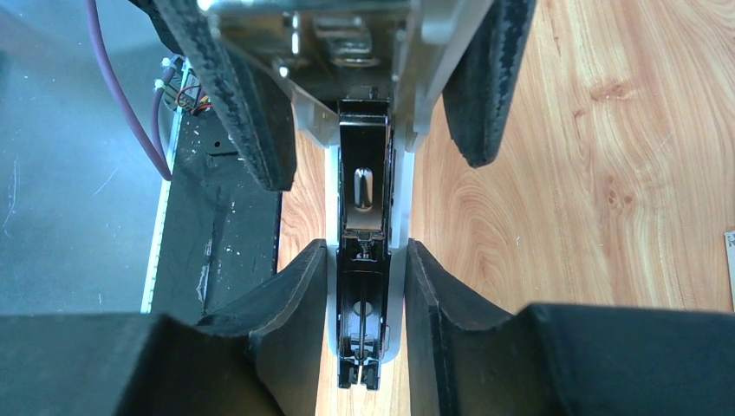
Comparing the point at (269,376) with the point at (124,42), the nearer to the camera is the point at (269,376).
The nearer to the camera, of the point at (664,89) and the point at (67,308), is the point at (664,89).
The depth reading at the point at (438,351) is 6.8 cm.
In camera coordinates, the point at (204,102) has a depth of 39.3 cm.
